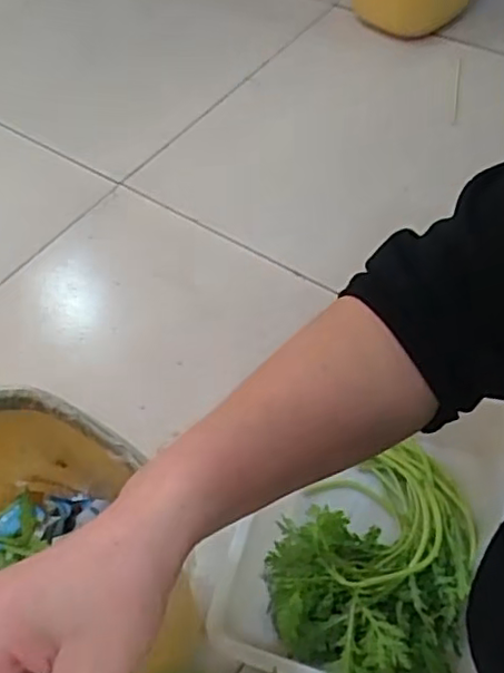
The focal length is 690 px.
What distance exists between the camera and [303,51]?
1.192 metres

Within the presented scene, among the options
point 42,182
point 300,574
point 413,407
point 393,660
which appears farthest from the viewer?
point 42,182

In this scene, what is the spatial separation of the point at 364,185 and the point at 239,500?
83.5 centimetres

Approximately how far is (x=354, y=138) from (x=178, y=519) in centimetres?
100.4

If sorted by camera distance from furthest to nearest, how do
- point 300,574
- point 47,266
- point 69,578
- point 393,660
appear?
1. point 47,266
2. point 300,574
3. point 393,660
4. point 69,578

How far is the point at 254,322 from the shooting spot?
0.905 m

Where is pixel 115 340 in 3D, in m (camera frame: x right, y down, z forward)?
(-0.177, 0.005, 0.899)

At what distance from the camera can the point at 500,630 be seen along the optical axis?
40.5cm

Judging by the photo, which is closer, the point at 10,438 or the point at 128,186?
the point at 10,438

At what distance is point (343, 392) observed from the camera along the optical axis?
335mm

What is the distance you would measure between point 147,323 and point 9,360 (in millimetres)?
180

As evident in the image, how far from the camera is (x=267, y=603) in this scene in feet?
2.203

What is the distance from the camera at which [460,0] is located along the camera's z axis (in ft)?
3.817

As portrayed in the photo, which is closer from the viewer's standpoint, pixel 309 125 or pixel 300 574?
pixel 300 574

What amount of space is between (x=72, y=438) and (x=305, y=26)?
0.981 m

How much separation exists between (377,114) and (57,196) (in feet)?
2.804

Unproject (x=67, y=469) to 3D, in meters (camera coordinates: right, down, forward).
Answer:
(-0.164, 0.118, 0.617)

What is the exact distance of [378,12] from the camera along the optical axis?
1.115m

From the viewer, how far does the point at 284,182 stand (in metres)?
1.119

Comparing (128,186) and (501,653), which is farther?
(128,186)

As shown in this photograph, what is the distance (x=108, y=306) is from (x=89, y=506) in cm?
36.6

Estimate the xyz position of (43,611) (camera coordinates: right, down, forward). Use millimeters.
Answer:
(-76, 100, 252)

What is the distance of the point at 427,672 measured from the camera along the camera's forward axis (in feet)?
2.051
